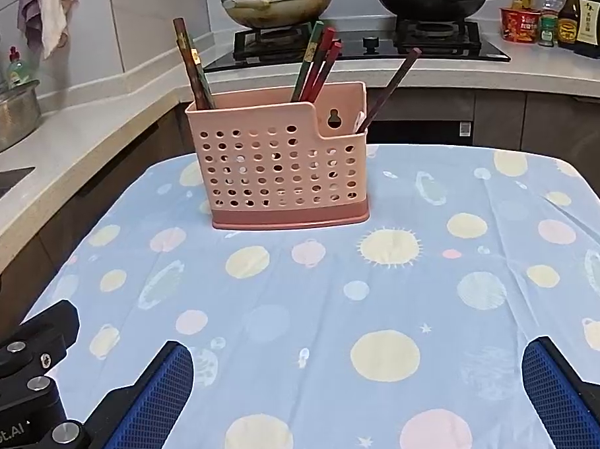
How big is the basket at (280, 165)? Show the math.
True span ≈ 17.9 cm
Opposite edges: (199, 164), (365, 152)
Span in the image = √((365 - 199)² + (164 - 152)²) = 166 px
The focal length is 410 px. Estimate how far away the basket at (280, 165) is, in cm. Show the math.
Depth = focal length × true span / span in the image = 410 × 17.9 / 166 = 44.2 cm
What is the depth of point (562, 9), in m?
1.032
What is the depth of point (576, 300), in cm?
34.4
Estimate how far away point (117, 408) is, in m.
0.068
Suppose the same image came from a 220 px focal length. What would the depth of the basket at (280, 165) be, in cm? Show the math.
Depth = focal length × true span / span in the image = 220 × 17.9 / 166 = 23.7 cm
